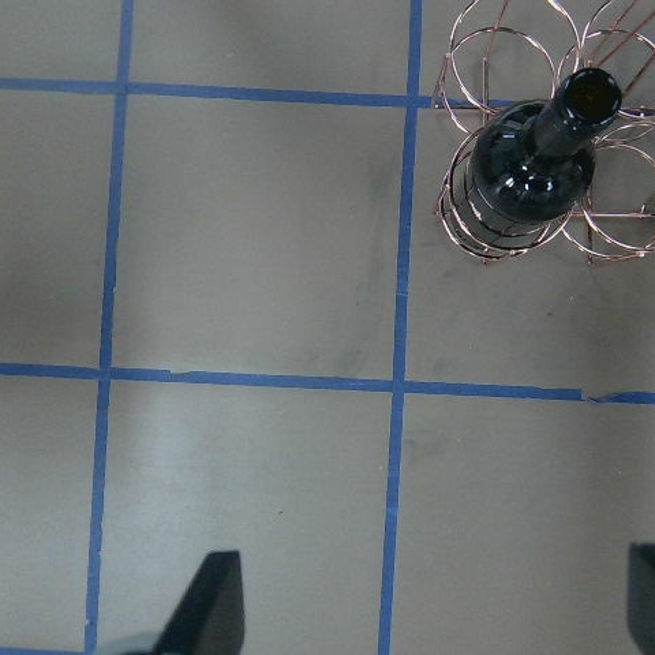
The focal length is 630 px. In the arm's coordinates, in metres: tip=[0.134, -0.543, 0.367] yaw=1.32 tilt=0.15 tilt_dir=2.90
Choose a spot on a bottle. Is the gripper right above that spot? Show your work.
Bottle: at (527, 171)
Spot straight below the gripper: (401, 422)
Gap right in the image ≈ 0.069 m
Gap up in the image ≈ 0.155 m
Image right, in the arm's axes = (cos(yaw), sin(yaw)) = (cos(1.32), sin(1.32)) = (0.248, 0.969)
Image up, in the arm's axes = (-sin(yaw), cos(yaw)) = (-0.969, 0.248)
Move = gap right · image right + gap up · image up = 0.069 · (0.248, 0.969) + 0.155 · (-0.969, 0.248) = (-0.133, 0.105) m
Target = tip + move = (0.134, -0.543) + (-0.133, 0.105) = (0.001, -0.438) m
Distance to move = √((-0.133)² + 0.105²) = 0.169 m
Lined up (within 0.02 m)? 0.169 ≥ 0.02, so no
